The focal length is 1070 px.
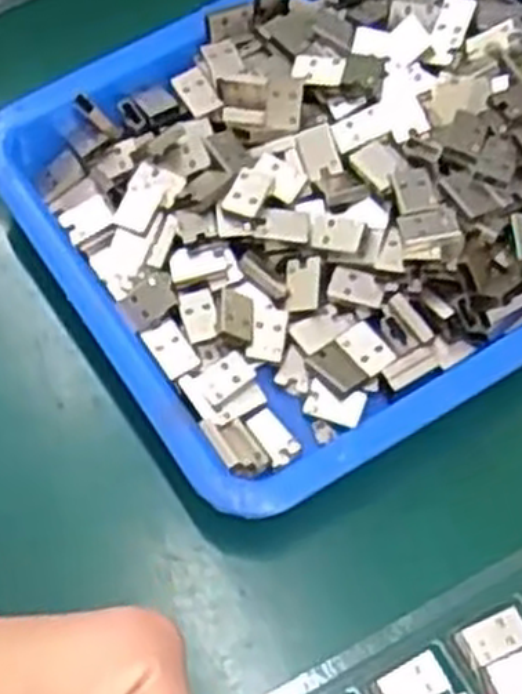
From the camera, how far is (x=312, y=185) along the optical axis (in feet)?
1.186

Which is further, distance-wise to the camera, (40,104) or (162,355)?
(40,104)

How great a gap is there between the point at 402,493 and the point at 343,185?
10.5 cm

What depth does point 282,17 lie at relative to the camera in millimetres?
390

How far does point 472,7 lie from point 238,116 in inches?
3.58

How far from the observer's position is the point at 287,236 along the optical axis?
35.5cm

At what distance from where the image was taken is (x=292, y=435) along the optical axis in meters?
0.339

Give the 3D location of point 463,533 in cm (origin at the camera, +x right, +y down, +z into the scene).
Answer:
(6.2, 5.7, 32.6)

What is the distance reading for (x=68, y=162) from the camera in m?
0.381

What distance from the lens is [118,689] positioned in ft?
0.695

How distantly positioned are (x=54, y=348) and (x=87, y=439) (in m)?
0.035

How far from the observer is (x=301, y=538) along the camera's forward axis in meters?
0.331

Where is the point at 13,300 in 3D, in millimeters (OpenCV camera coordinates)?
(-85, -16, 365)

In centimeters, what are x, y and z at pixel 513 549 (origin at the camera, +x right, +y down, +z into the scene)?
(7.7, 6.2, 32.6)

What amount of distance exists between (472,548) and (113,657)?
145mm

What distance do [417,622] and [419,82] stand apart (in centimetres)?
17.9

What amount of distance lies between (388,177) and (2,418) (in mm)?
148

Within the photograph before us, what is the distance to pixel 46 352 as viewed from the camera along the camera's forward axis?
1.170 feet

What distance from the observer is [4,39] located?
1.389ft
